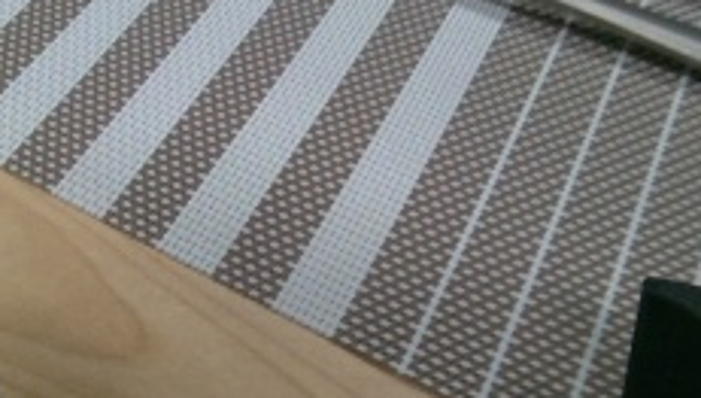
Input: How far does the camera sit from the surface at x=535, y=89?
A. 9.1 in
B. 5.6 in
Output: B
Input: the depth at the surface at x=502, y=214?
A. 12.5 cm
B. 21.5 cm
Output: A
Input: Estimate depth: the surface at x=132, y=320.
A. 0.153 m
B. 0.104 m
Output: B
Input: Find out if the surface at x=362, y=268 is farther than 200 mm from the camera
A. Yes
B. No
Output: B
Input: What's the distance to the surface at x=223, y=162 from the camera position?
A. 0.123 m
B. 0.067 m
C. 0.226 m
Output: A
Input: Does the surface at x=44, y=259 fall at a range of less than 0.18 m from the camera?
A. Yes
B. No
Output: A
